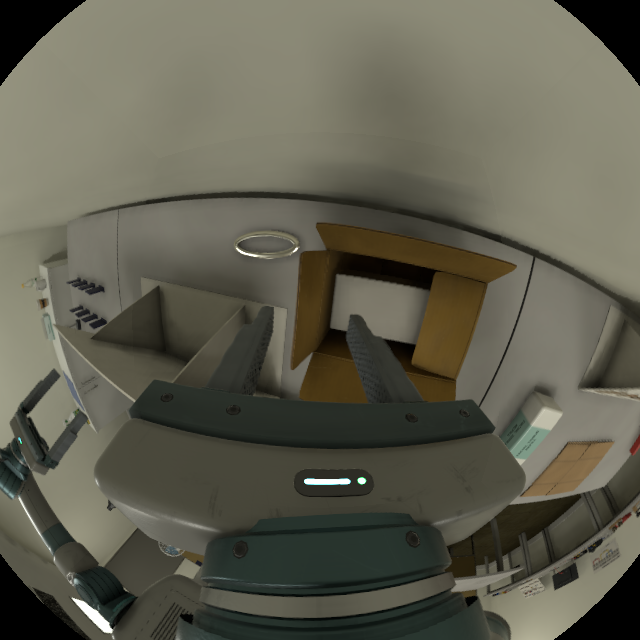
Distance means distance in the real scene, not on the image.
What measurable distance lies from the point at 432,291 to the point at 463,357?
0.293 ft

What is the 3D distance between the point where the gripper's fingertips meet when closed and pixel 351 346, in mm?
42

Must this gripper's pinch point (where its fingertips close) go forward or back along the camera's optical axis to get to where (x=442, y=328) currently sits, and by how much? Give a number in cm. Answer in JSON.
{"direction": "forward", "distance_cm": 4.7}

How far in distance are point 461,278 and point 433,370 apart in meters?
0.117

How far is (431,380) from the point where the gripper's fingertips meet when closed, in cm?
16.9

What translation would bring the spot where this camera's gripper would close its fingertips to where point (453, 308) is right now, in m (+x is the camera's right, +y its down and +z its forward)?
(0.160, -0.016, 0.035)

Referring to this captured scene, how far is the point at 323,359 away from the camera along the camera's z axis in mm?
289

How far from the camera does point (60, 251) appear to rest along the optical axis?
114.8 cm

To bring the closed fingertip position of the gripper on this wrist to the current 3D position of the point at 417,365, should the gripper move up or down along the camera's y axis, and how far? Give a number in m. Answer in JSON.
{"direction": "down", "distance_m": 0.055}

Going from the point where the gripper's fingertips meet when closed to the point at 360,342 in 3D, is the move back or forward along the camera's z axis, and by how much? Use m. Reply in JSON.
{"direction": "back", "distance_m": 0.047}

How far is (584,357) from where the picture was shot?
265 mm

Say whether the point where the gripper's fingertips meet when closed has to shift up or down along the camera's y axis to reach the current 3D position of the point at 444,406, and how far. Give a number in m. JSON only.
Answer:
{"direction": "down", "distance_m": 0.030}

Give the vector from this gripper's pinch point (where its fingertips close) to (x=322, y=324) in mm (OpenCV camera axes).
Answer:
(11, 3, 100)

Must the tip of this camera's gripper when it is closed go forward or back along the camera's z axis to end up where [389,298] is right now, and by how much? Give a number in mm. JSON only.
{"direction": "forward", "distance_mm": 78}

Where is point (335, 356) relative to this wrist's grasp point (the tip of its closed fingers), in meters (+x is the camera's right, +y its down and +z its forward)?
(0.027, 0.042, 0.082)

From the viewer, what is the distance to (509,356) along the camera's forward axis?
1.050ft

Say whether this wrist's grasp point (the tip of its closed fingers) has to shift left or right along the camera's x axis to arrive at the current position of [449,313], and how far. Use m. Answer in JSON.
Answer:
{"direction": "right", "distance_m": 0.156}

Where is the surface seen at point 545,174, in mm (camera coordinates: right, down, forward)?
(127, -82, 73)

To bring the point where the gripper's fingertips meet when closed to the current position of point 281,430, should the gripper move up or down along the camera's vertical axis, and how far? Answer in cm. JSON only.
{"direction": "down", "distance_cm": 2.9}

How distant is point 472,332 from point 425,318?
0.198 feet
